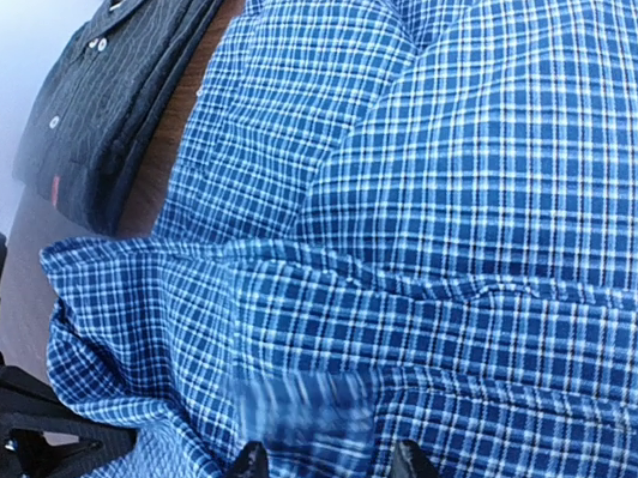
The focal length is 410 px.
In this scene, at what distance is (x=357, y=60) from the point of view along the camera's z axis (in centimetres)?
13.4

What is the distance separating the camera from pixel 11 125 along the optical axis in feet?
1.428

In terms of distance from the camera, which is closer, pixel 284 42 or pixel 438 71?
pixel 438 71

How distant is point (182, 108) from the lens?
0.789ft

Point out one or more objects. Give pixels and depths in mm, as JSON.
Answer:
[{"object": "folded charcoal shirt", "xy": [114, 79], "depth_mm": 264}]

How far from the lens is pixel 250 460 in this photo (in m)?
0.085

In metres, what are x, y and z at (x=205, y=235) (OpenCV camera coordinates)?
(-0.049, -0.002, 0.172)

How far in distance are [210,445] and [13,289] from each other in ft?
1.284

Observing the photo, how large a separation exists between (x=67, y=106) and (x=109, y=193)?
12.5 cm

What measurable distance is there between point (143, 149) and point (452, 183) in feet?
0.700

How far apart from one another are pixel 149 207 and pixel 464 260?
0.191 m

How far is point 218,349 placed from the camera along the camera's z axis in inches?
5.12

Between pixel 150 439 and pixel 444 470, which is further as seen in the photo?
pixel 150 439

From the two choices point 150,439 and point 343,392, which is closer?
point 343,392

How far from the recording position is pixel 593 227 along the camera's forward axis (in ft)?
0.287

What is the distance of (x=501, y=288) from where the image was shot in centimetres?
9.6

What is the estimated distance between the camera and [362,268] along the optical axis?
0.344 feet

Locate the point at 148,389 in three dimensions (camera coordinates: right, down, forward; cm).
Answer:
(-7.3, 6.4, 15.5)
